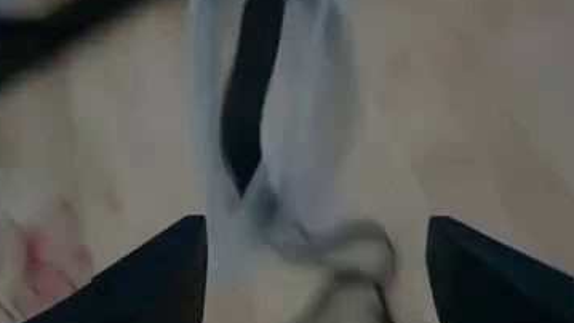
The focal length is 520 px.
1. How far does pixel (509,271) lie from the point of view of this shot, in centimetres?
7.9 cm
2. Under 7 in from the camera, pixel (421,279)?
no
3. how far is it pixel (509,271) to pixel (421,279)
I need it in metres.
0.311 m
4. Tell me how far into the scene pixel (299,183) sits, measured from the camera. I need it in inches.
17.4 in
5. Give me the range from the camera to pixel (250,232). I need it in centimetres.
43.8 cm
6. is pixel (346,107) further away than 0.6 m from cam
no
